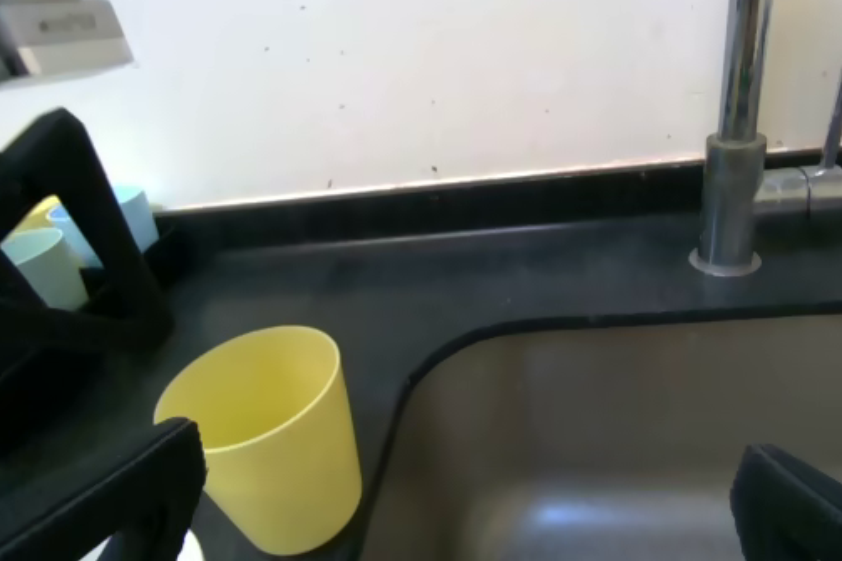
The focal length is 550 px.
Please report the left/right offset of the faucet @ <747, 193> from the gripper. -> 184 mm right
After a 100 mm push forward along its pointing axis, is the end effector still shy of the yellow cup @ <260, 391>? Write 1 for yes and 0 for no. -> 1
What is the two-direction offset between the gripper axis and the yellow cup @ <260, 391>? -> 105 mm left, then 104 mm down
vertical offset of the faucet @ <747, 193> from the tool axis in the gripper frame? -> 55 mm down
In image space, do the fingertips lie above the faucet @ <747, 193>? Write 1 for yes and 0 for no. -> 0
